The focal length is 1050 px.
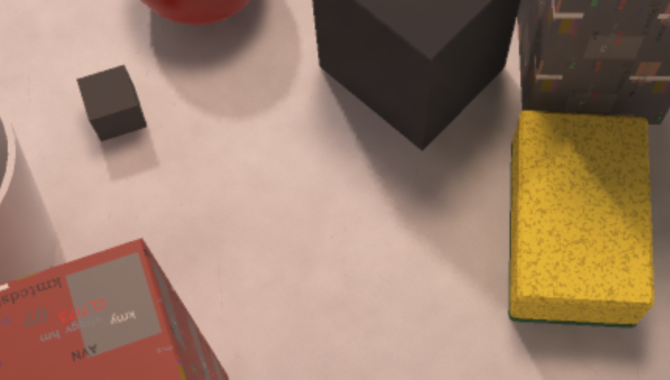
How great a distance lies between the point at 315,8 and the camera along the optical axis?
1.699ft

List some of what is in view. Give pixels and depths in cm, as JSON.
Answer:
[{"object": "box", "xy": [415, 11], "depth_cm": 47.4}, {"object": "cube", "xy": [111, 103], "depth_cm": 54.3}]

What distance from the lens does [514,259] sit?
0.502 metres

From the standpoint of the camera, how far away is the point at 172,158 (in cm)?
55.8

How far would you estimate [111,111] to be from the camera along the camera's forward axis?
0.541 metres

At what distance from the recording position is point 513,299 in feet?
1.635

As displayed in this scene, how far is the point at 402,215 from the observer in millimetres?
541
